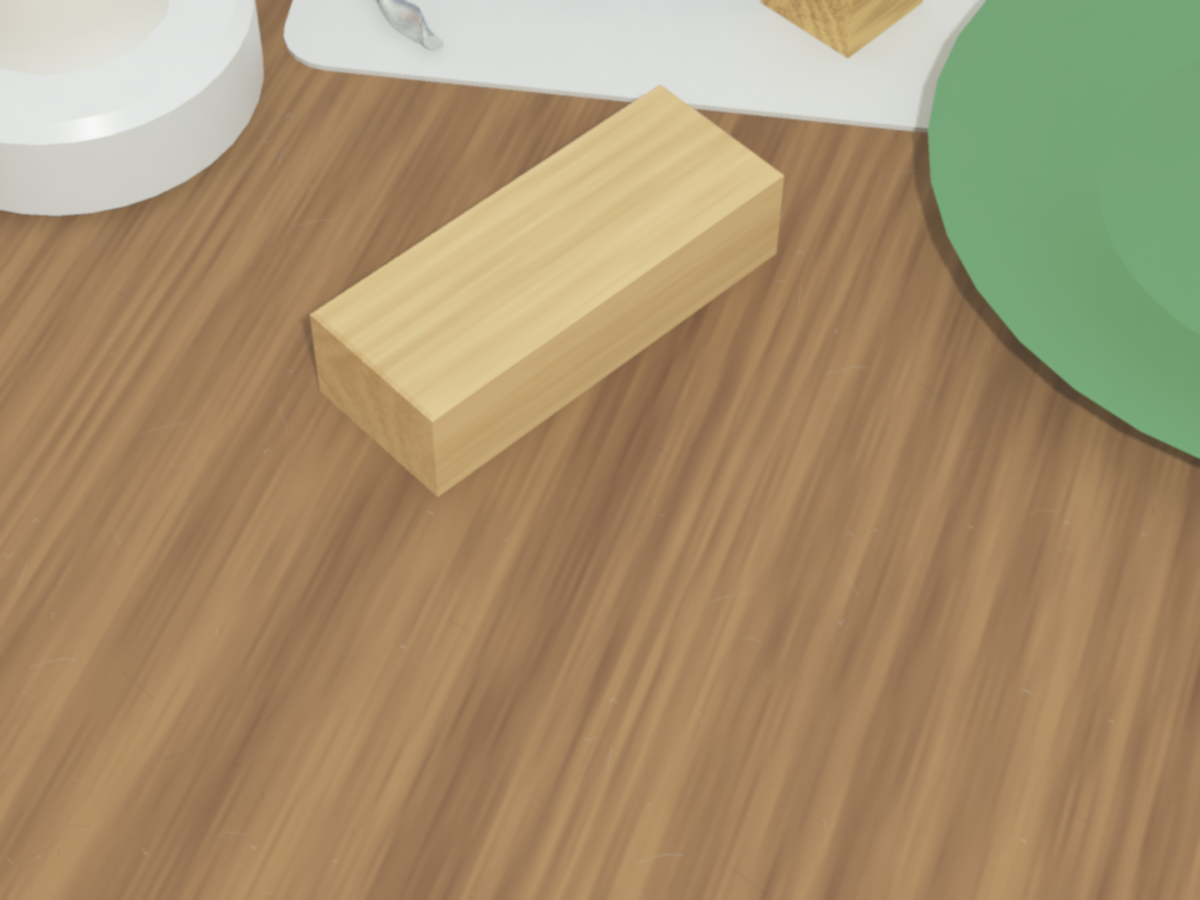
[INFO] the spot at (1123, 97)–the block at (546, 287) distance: 0.190 meters.
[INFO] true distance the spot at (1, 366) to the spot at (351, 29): 0.152 meters.
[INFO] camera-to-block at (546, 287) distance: 0.602 meters.
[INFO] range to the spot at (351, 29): 0.704 meters.
